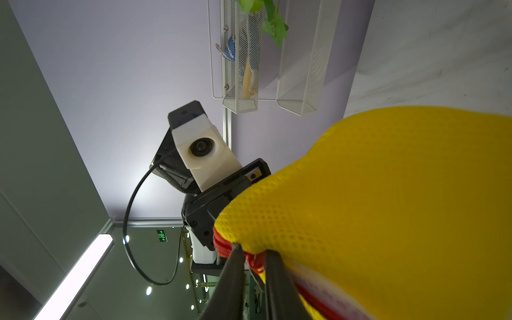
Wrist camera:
Q: Is the target, the white perforated basket at x=315, y=48, left or right of where the fingers are?
A: right
Q: From the fingertips, how far forward (along the gripper axis) is the white perforated basket at x=315, y=48? Report lengths in cm. A rough figure will do.
A: approximately 40cm
Q: Using the camera on the wrist, should the hand be nudged up or down to point right at the white perforated basket at x=315, y=48?
A: up
